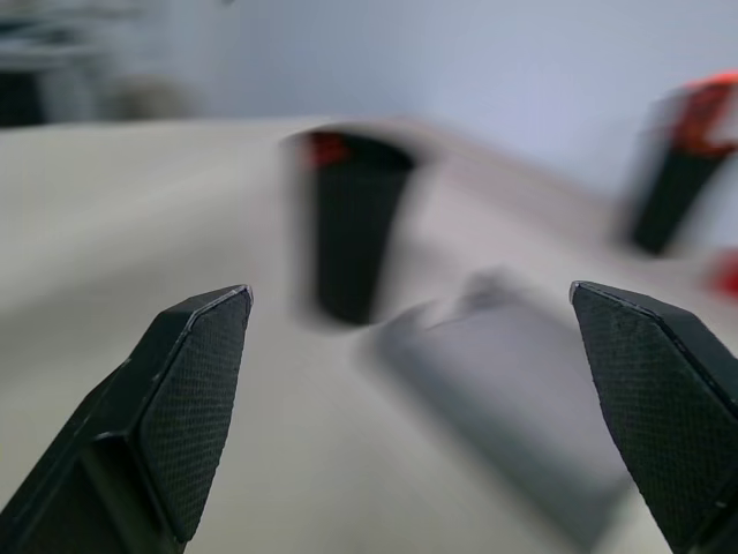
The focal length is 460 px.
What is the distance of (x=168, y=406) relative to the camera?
63mm

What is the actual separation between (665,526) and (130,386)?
81 mm

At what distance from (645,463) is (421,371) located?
0.203m

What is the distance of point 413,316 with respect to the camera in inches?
12.48

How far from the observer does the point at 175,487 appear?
0.064m

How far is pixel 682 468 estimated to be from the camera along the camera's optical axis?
65 mm

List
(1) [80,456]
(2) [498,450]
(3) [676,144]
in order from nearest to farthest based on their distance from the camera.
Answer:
(1) [80,456]
(2) [498,450]
(3) [676,144]

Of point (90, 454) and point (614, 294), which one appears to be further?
point (614, 294)

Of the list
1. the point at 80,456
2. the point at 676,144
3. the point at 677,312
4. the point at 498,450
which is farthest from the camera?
the point at 676,144

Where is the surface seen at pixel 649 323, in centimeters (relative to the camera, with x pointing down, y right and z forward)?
(0.8, 4.7, 7.4)

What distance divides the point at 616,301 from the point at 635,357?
12 millimetres

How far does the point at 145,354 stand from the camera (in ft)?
0.213

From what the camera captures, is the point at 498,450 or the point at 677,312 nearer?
the point at 677,312

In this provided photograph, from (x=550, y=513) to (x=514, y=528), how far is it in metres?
0.020

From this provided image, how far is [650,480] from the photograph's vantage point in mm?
72

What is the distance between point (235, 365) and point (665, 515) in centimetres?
7.7

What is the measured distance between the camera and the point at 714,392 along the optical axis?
6.0 cm

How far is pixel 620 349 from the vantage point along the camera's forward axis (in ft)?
0.268

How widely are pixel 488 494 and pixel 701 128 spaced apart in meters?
0.390

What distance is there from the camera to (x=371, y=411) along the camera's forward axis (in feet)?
0.812

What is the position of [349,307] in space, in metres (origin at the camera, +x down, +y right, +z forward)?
(0.019, -0.008, 0.283)

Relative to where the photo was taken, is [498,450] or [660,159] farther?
[660,159]

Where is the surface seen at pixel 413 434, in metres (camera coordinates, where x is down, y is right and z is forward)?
(0.082, 0.026, 0.237)
